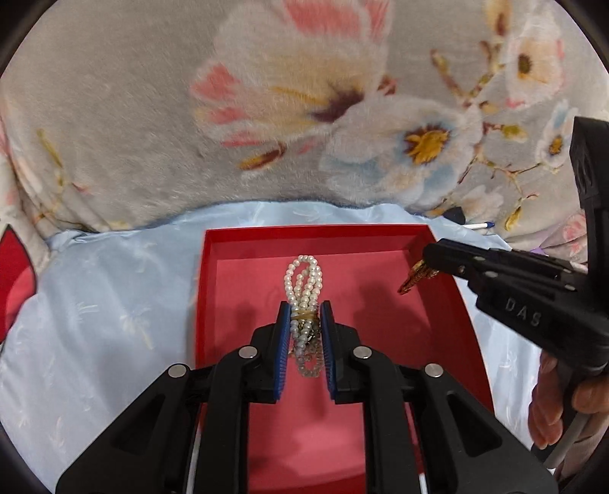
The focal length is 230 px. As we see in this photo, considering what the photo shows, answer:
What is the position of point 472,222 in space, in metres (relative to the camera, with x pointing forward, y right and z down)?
(0.376, 0.334, -0.048)

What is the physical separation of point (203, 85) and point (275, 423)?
299 mm

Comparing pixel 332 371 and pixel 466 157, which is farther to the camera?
pixel 466 157

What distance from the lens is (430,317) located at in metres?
0.23

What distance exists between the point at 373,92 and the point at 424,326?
0.25 metres

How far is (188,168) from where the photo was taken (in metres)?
0.23

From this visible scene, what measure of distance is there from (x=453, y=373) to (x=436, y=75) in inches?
12.25

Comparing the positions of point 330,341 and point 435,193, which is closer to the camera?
point 330,341

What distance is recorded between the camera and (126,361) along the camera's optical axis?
0.519 feet

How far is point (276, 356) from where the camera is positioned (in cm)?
7.3

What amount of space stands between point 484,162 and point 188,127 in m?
0.40

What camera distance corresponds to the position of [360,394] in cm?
6.1

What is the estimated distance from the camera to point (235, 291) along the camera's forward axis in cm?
22.3

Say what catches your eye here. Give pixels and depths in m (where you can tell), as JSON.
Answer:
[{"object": "pearl bracelet", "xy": [303, 275]}, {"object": "red box", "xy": [243, 237], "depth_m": 0.220}]

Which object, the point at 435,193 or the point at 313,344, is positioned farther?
the point at 435,193

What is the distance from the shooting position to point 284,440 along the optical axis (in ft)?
0.47

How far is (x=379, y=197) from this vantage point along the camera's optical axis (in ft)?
1.04

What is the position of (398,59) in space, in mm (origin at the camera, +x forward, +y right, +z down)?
(152, 87, -174)
